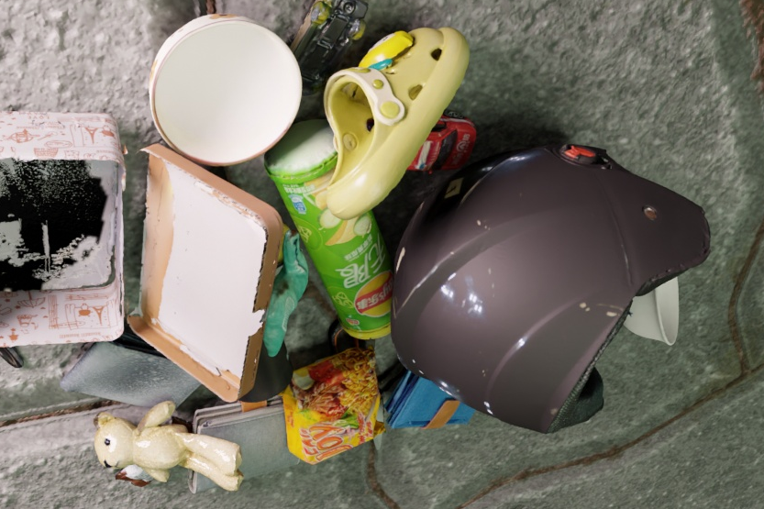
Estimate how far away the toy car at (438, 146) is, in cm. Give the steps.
Edges: (461, 114), (424, 172)
True size: about 6.0 cm
Apparent size = sqrt((461 - 424)^2 + (172 - 114)^2) = 69 px
Focal length: about 840 px
Distance from the camera = focal length * true size / apparent size = 840 * 6.0 / 69 = 73.0 cm
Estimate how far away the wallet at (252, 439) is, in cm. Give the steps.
Edges: (189, 489), (301, 460)
True size: about 12.4 cm
Apparent size = sqrt((301 - 189)^2 + (489 - 460)^2) = 116 px
Distance from the camera = focal length * true size / apparent size = 840 * 12.4 / 116 = 89.8 cm
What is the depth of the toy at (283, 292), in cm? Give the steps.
Edges: (300, 236), (272, 357)
True size: about 10.7 cm
Apparent size = sqrt((300 - 272)^2 + (357 - 236)^2) = 124 px
Distance from the camera = focal length * true size / apparent size = 840 * 10.7 / 124 = 72.5 cm
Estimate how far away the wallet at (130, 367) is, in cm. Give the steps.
Edges: (75, 360), (199, 385)
True size: about 12.1 cm
Apparent size = sqrt((199 - 75)^2 + (385 - 360)^2) = 126 px
Distance from the camera = focal length * true size / apparent size = 840 * 12.1 / 126 = 80.7 cm
